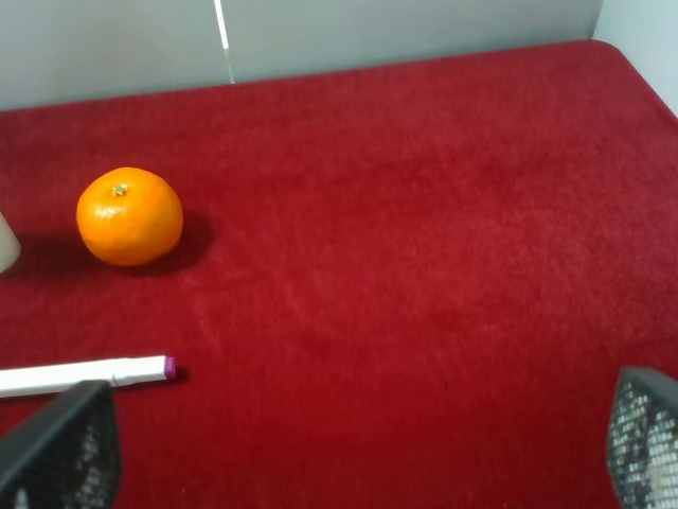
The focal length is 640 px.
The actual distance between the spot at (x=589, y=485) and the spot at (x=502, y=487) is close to 1.9 in.
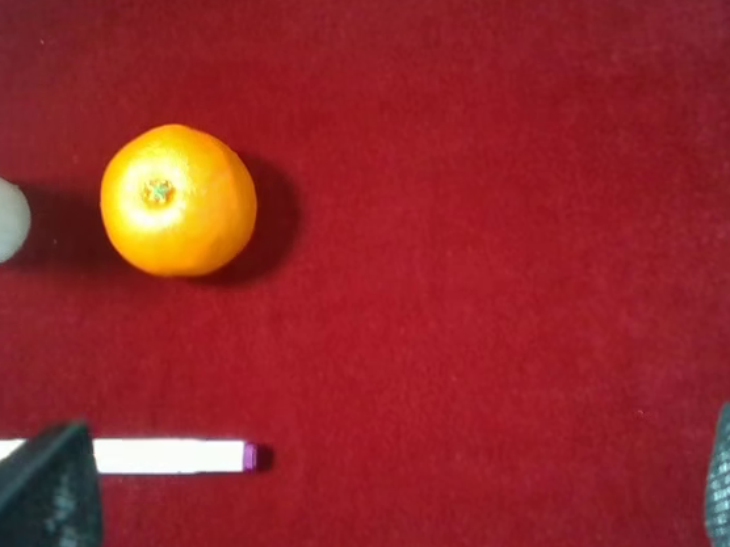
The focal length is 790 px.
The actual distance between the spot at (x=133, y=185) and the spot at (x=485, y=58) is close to 7.9 in.
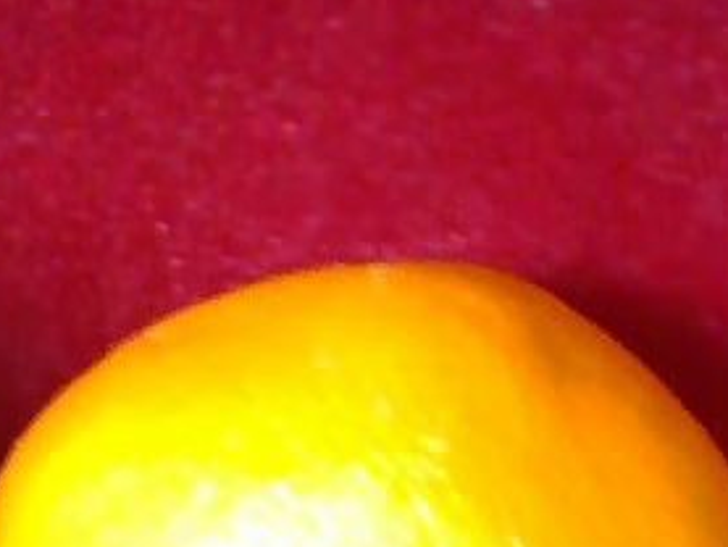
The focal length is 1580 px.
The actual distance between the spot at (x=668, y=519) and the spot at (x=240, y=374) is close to 1.5 in.
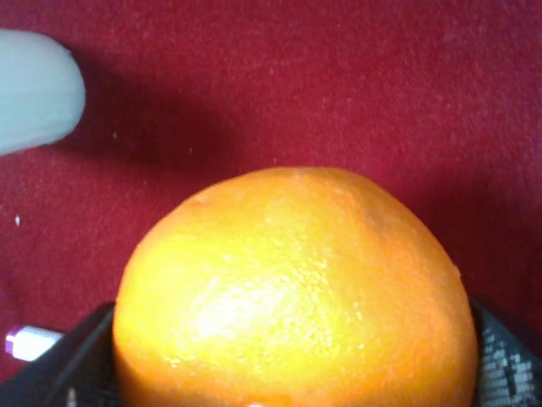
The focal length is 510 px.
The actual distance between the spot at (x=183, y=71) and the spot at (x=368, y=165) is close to 3.6 in.
